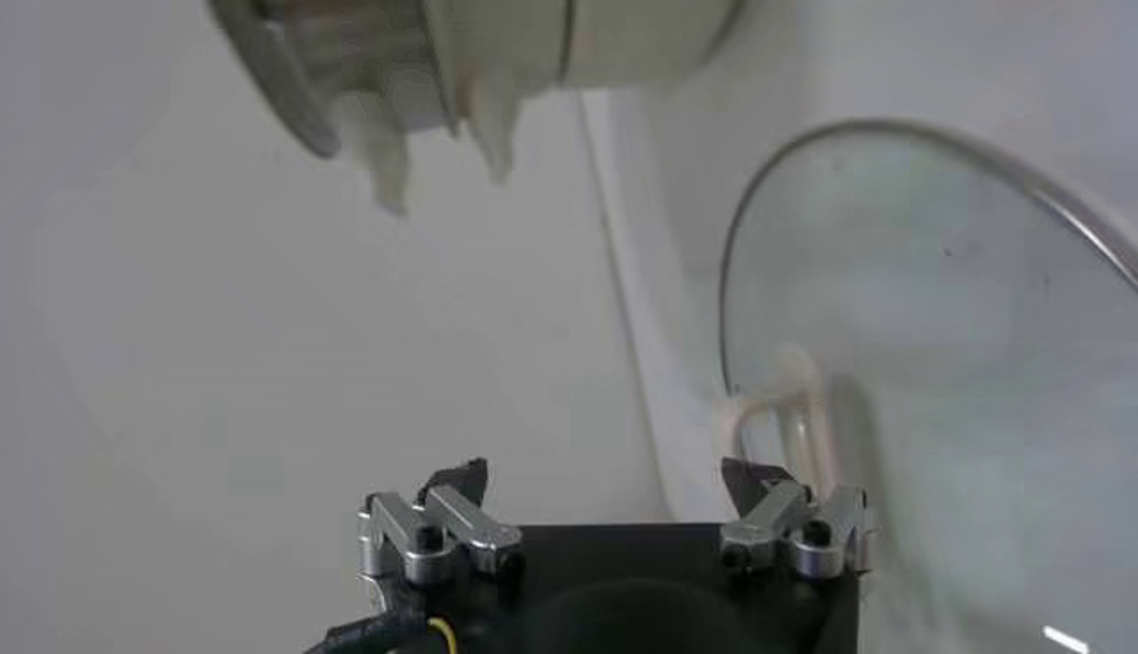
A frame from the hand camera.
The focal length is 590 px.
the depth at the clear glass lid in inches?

~7.8 inches

